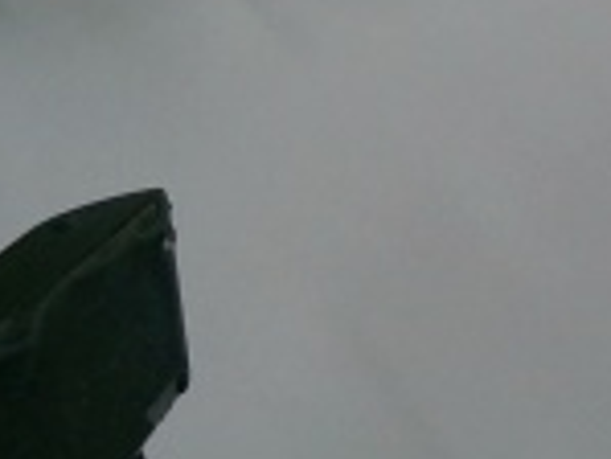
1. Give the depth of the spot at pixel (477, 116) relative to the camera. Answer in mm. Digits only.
258
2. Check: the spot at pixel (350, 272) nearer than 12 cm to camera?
No
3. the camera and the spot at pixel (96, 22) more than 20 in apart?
No
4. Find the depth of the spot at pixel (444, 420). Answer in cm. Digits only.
21.3
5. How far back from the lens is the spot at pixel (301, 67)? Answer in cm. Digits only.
27.6
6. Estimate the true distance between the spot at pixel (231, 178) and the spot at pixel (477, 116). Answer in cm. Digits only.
7.2
